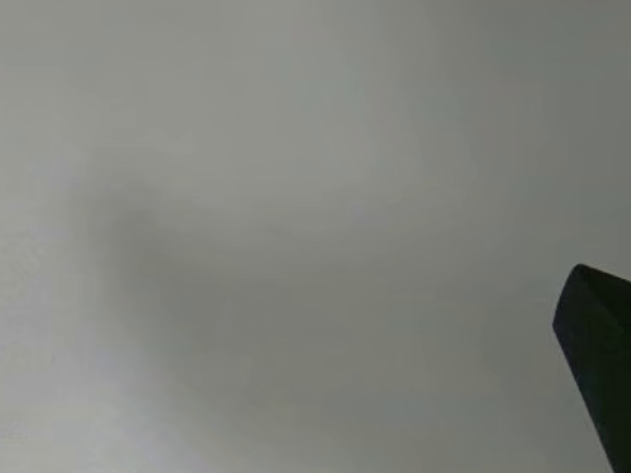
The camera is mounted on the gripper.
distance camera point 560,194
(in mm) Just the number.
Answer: 233
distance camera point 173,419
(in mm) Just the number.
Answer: 224
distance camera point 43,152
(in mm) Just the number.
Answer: 230
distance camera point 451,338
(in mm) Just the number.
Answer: 228
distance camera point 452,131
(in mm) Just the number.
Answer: 234
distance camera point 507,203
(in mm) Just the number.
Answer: 232
